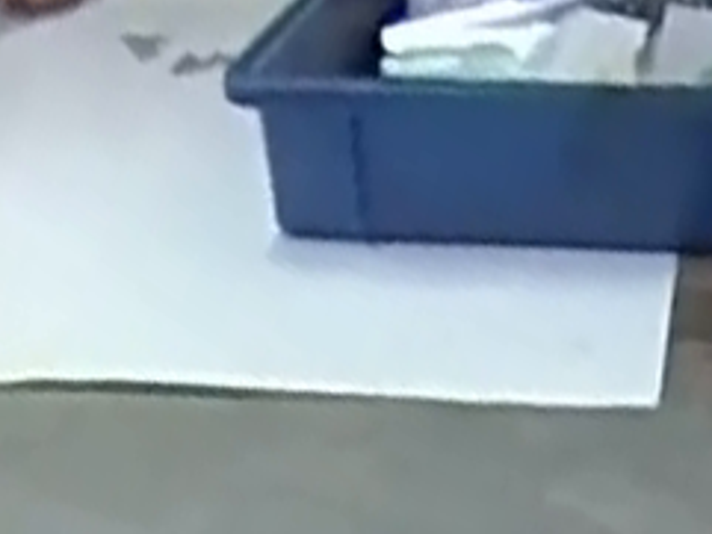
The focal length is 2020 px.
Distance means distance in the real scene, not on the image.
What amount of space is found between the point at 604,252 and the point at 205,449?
23.0 centimetres

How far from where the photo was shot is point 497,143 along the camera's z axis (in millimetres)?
847

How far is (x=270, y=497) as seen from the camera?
67.4 centimetres

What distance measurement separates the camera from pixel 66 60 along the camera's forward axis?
1.198 metres

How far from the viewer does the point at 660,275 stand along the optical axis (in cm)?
85.9

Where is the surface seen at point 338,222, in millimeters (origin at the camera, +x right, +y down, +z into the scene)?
(-7, -20, 905)

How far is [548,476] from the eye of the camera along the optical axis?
65.9 cm

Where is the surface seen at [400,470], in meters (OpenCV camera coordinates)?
(0.015, 0.068, 0.673)

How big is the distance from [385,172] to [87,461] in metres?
0.219

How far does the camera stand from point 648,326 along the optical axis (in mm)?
864

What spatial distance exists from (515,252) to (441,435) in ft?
0.614

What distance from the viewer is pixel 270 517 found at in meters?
0.659

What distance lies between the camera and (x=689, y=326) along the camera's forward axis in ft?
2.617

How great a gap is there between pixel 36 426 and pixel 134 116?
43.7 centimetres

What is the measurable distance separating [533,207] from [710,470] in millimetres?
232

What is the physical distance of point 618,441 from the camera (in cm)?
67.9

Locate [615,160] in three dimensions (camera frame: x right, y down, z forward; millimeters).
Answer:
(108, -44, 836)
